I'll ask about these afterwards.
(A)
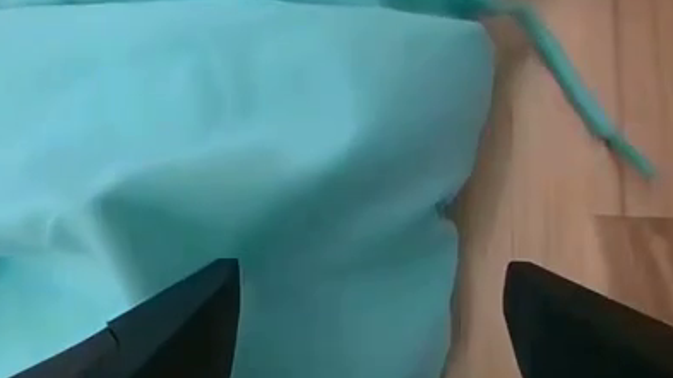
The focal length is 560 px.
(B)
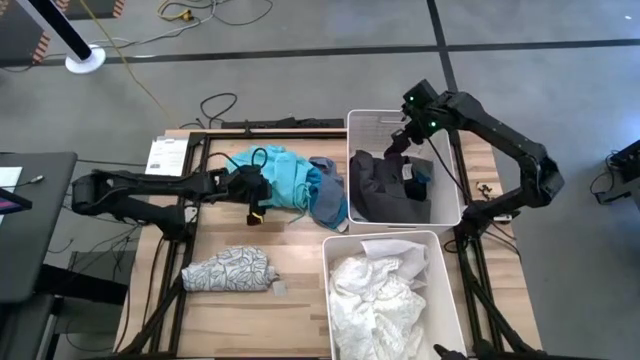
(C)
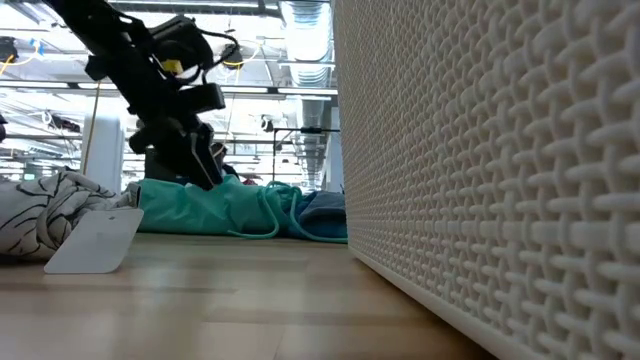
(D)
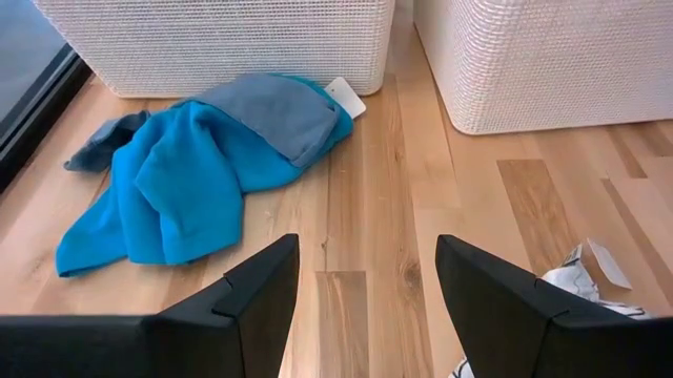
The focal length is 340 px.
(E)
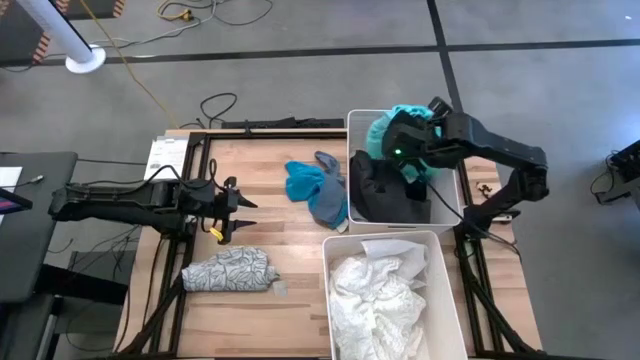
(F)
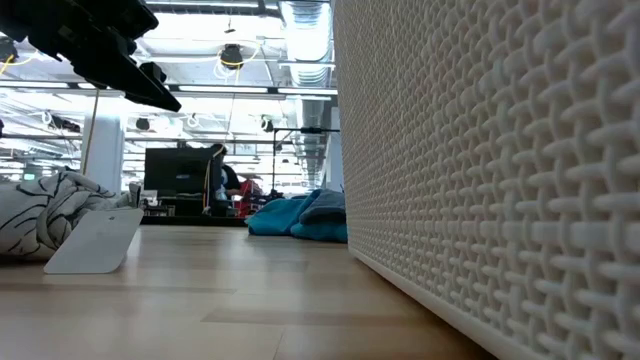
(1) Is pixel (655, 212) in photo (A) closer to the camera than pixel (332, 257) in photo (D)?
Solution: yes
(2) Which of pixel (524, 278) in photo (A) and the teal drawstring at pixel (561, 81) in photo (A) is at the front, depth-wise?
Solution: pixel (524, 278) in photo (A)
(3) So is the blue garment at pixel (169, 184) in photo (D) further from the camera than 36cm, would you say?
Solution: no
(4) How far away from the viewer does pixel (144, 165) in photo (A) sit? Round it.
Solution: 11cm
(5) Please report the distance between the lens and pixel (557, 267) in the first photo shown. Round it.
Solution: 17cm
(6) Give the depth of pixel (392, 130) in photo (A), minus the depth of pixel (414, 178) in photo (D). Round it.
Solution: -21cm
